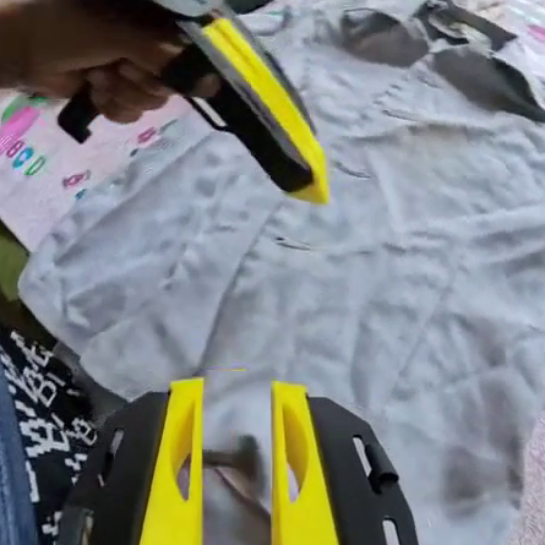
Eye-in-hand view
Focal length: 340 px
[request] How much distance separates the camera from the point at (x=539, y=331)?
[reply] ~27.0 cm.
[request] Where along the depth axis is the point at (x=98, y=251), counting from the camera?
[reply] ~35.5 cm.
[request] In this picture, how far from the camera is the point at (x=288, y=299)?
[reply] ~29.1 cm.
